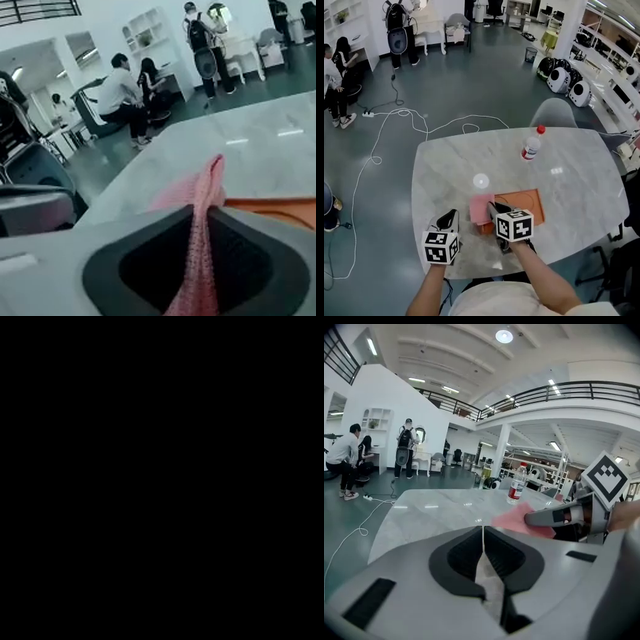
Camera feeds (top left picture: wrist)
Which is closer to the camera if you compare the spot at pixel (x=141, y=48) and the cloth @ (x=190, y=277)?
A. the spot at pixel (x=141, y=48) B. the cloth @ (x=190, y=277)
Answer:
B. the cloth @ (x=190, y=277)
Farther one, the spot at pixel (x=59, y=25) or the spot at pixel (x=228, y=65)?
A. the spot at pixel (x=59, y=25) B. the spot at pixel (x=228, y=65)
Answer:
A. the spot at pixel (x=59, y=25)
distance from the spot at pixel (x=65, y=150) to the cloth @ (x=190, y=277)?
A. 8.46 metres B. 4.55 metres
Answer:
B. 4.55 metres
How much distance separates the camera from the spot at pixel (x=127, y=32)?
A. 3.16 metres B. 5.05 metres
Answer:
A. 3.16 metres
Is distance camera to the spot at pixel (x=65, y=150) smaller than 1.8 metres?
A. Yes B. No
Answer:
B. No
How far back from the lens is the spot at pixel (x=41, y=49)?
A. 3.47 metres B. 10.36 metres C. 6.00 metres D. 17.89 metres
Answer:
A. 3.47 metres
